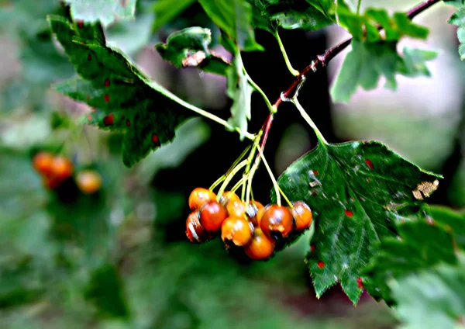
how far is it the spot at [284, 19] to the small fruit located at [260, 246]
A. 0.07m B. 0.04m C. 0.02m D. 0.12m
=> A.
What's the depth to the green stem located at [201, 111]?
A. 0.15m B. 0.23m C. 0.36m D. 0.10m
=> B.
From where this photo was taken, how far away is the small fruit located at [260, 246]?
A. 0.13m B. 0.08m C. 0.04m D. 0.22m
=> D.
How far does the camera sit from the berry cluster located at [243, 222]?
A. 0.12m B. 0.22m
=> B.
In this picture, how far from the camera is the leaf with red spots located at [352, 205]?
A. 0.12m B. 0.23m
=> B.
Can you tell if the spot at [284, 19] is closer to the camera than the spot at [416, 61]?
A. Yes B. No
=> B.
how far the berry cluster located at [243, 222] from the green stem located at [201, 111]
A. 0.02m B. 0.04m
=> B.
